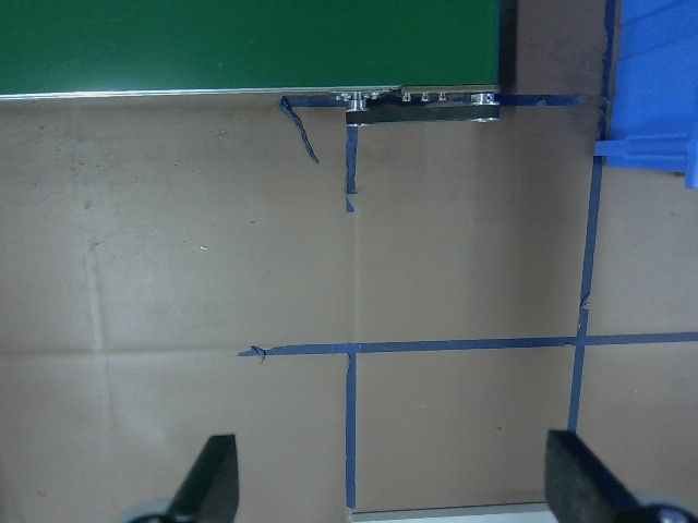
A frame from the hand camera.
depth from camera for the spot at 289,274
In centimetres, please.
49.7
The spot at 56,75 or the spot at 550,46, which one's closer?
spot at 56,75
Camera distance of the spot at 481,420? In centimetres, please.
54.3
Based on this photo, what's the distance between the spot at 468,453 and the spot at 534,73? In centimetres, please.
39.5
What's the depth of the spot at 580,442 in this frame? In centimetres, please.
13.5
The spot at 468,453 nearer to the lens than the spot at 534,73?
No.
